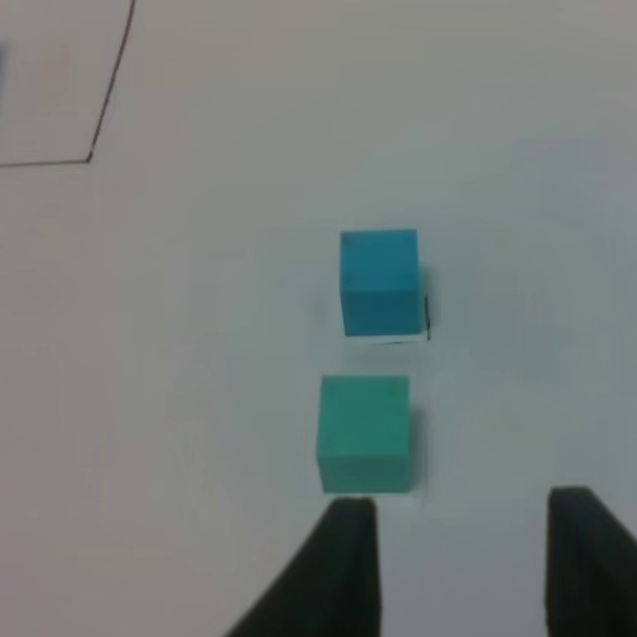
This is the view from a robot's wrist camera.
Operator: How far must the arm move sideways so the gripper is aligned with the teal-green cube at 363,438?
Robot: Best guess: 0.024 metres to the left.
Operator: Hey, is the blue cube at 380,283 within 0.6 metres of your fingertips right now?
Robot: yes
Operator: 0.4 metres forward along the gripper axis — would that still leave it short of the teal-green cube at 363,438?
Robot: no
